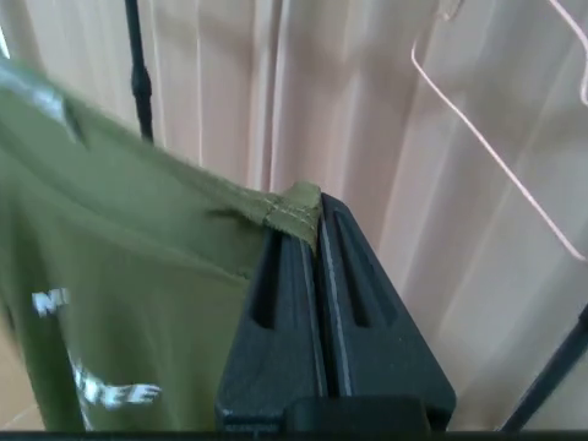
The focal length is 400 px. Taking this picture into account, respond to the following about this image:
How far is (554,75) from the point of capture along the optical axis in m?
0.576

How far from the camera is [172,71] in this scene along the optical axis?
2.990 ft

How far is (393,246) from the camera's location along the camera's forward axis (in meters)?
0.865

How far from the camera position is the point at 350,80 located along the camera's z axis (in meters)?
0.719

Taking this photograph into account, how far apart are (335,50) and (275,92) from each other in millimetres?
150

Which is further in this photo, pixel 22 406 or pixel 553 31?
pixel 22 406

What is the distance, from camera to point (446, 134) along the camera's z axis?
2.267 feet

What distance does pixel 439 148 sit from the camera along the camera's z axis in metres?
0.711

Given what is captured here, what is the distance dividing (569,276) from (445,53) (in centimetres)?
44.5

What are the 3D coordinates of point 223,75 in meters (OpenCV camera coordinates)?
(-0.147, -0.303, 0.827)

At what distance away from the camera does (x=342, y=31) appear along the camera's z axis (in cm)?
68.3

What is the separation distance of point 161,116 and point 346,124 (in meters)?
0.503

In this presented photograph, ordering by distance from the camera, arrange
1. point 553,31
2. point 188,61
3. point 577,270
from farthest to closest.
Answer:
point 188,61
point 577,270
point 553,31

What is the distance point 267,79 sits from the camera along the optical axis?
0.798 metres

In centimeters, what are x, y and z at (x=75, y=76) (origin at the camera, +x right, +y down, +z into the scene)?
(-61.8, -40.7, 109.9)

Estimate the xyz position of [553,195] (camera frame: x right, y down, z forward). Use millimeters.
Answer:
(422, -41, 660)

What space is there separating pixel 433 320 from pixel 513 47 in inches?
22.65

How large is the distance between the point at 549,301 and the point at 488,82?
1.402 ft

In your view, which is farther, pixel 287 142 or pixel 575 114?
pixel 287 142

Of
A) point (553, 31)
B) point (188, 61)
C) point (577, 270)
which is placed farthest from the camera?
point (188, 61)

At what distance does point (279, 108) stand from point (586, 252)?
604mm

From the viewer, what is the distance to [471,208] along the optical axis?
29.00 inches

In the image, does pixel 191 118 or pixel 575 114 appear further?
pixel 191 118
